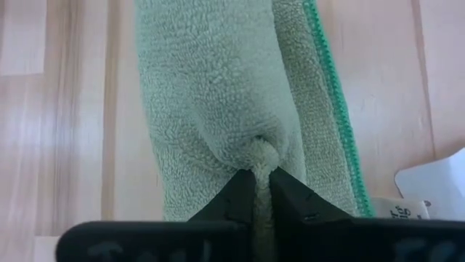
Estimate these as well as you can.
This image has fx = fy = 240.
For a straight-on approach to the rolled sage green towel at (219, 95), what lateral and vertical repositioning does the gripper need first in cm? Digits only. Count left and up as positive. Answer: (1.7, 3.4)
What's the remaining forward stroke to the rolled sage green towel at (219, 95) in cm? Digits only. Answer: 0.6
